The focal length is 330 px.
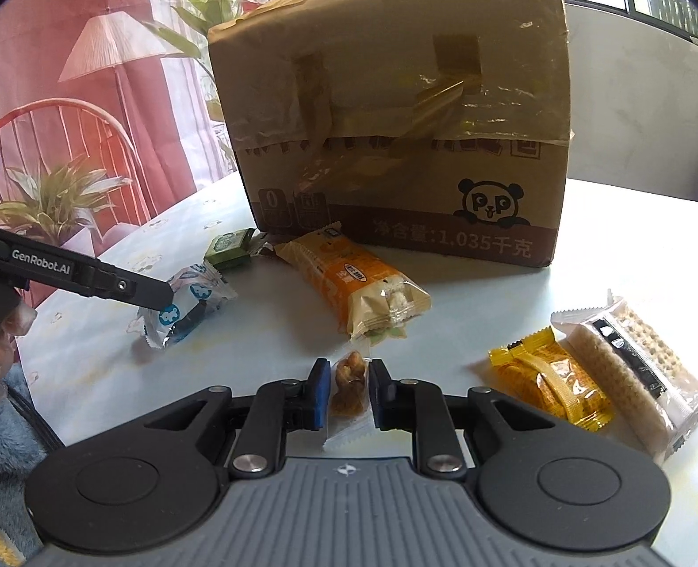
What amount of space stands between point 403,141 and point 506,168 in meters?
0.07

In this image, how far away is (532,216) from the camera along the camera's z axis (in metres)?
0.20

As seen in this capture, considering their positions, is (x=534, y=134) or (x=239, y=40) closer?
(x=534, y=134)

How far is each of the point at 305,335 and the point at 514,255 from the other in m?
0.16

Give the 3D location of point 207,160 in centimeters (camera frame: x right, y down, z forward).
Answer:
(-30.9, -27.0, 64.2)

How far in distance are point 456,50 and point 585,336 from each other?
0.597ft

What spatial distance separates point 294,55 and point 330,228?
0.14m

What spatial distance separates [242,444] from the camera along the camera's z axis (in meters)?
0.06

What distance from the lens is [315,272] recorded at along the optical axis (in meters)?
0.23

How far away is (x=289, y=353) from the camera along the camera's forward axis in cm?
19.9

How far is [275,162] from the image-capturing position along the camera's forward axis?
0.922 ft

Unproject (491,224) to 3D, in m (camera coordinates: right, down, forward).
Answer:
(0.103, -0.043, 0.222)

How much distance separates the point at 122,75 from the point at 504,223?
2.117 ft

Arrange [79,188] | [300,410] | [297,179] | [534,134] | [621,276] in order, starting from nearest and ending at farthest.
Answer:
[300,410] → [534,134] → [621,276] → [297,179] → [79,188]

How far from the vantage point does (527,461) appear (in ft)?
0.17

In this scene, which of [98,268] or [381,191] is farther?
[381,191]

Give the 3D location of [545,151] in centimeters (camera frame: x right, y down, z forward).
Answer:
(12.5, -8.5, 17.2)

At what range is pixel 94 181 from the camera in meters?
0.42

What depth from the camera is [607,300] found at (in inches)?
7.03

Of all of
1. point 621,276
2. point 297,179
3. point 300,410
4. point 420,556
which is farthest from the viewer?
point 297,179

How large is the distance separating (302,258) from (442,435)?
0.640 ft

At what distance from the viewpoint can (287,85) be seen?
224mm

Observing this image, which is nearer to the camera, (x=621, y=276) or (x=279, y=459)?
(x=279, y=459)
